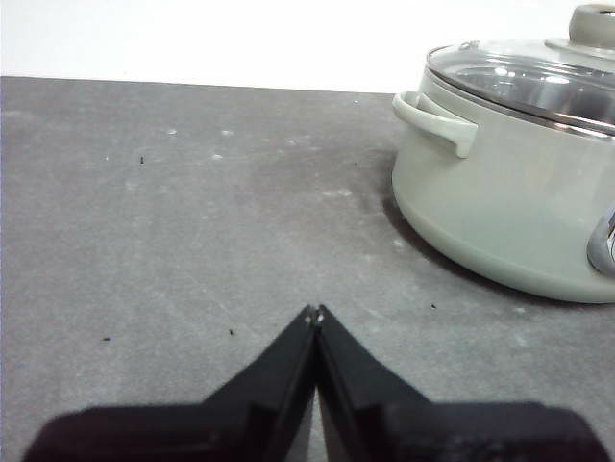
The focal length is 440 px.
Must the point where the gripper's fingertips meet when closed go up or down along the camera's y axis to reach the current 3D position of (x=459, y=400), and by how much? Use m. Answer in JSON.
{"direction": "down", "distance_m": 0.071}

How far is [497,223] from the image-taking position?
0.30m

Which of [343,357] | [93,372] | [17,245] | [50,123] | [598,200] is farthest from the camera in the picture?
[50,123]

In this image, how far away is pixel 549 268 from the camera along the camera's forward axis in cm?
30.1

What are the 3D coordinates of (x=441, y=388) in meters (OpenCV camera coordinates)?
(0.075, 0.093, 0.260)

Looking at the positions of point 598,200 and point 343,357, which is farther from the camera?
point 598,200

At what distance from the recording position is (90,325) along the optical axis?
0.878 ft

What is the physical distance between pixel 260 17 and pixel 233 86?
112 mm

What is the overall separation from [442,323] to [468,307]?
0.101ft

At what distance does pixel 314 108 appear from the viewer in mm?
666

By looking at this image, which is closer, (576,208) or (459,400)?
(459,400)

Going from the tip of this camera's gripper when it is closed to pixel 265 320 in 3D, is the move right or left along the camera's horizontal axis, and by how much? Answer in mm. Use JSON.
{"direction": "left", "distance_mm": 32}

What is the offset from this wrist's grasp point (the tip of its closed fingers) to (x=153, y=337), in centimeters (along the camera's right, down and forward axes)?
(-9.8, 3.7, 13.3)

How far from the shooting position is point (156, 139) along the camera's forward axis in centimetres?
50.4

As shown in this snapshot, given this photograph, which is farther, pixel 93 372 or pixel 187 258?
pixel 187 258

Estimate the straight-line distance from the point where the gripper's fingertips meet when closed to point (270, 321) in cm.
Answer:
16.1

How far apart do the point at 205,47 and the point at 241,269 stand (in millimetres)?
486

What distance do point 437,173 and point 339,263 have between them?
10.2 cm

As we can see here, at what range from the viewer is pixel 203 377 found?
24.6cm

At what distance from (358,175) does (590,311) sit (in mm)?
254

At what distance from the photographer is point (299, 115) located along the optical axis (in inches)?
24.76

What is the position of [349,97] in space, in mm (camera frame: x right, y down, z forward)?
(58, -224, 731)

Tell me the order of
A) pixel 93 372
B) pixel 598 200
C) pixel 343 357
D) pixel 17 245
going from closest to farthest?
pixel 343 357
pixel 93 372
pixel 598 200
pixel 17 245

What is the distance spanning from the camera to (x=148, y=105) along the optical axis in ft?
1.95

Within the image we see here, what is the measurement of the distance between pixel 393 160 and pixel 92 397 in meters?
0.41

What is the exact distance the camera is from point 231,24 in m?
0.67

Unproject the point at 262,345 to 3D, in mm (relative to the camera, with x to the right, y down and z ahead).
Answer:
(-32, 70, 270)
